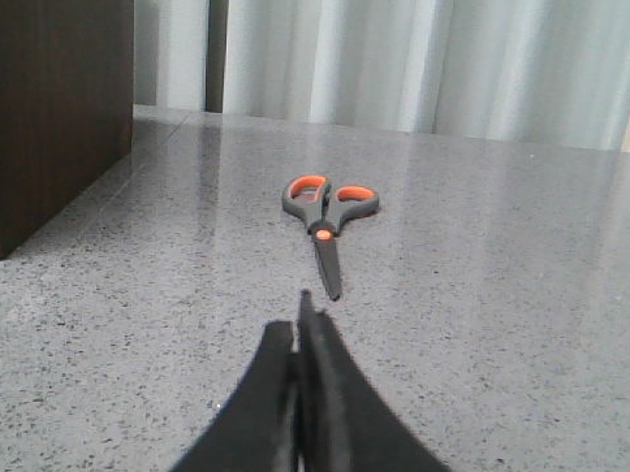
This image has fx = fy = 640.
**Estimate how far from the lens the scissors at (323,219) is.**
Approximately 47.8 centimetres.

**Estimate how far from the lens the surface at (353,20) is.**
Approximately 74.8 centimetres.

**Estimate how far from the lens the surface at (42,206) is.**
Approximately 41.2 centimetres.

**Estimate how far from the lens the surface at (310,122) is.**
Approximately 79.4 centimetres.

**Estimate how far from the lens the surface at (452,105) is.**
Approximately 80.5 centimetres.

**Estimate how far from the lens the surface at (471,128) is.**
Approximately 81.3 centimetres.

